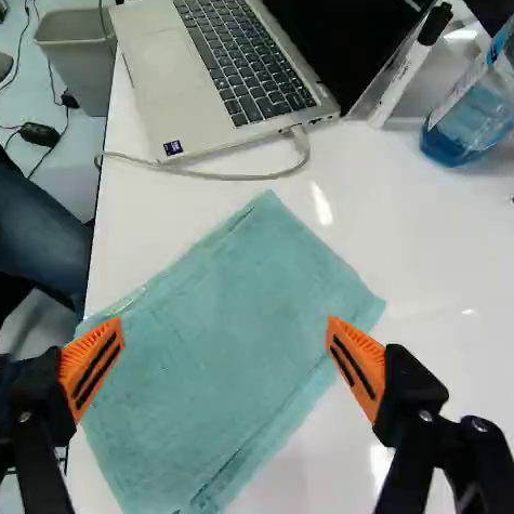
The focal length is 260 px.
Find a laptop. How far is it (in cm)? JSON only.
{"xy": [228, 70], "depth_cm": 32.5}
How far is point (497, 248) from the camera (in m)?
0.253
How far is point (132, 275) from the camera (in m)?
0.240
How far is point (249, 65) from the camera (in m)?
0.329
